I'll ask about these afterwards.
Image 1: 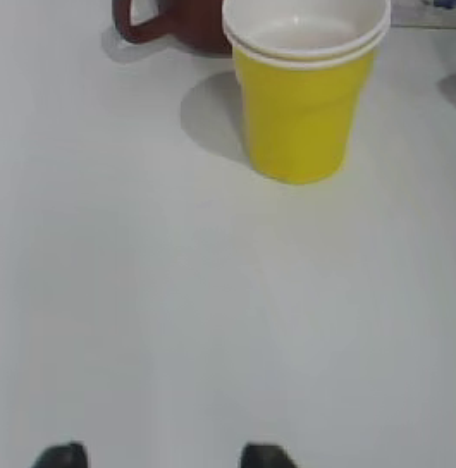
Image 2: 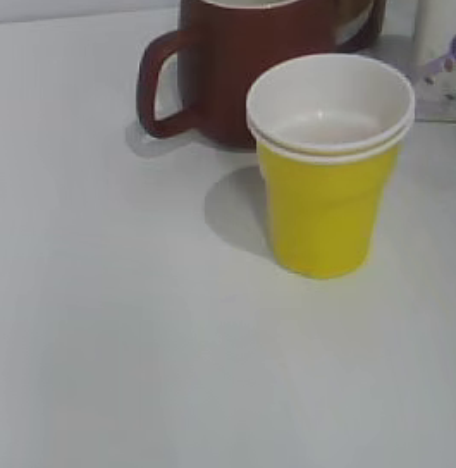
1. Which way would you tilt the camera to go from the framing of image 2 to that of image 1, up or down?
down
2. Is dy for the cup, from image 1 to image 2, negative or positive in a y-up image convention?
negative
